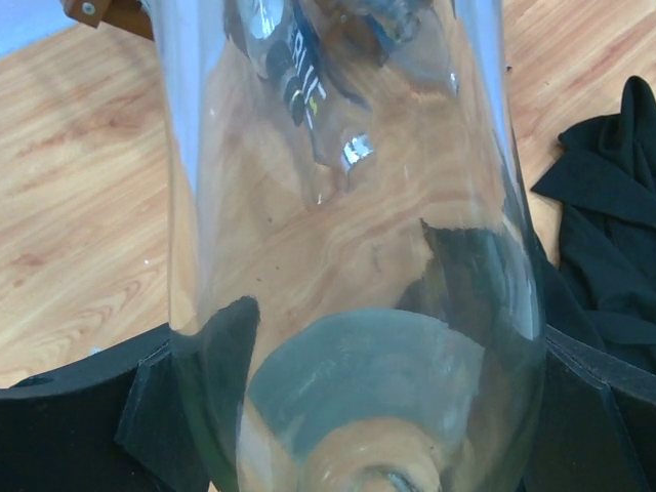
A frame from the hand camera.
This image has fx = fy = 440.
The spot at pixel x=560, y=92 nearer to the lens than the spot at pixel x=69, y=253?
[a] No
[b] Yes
[a] No
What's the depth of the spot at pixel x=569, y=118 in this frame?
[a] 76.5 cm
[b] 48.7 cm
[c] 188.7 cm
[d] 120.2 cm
[b] 48.7 cm
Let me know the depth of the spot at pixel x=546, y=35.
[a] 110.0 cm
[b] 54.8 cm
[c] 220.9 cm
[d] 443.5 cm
[b] 54.8 cm
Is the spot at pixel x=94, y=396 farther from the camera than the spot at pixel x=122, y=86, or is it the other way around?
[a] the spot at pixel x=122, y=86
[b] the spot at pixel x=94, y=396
[a] the spot at pixel x=122, y=86
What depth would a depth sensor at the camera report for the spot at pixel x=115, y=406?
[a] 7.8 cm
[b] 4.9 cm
[a] 7.8 cm
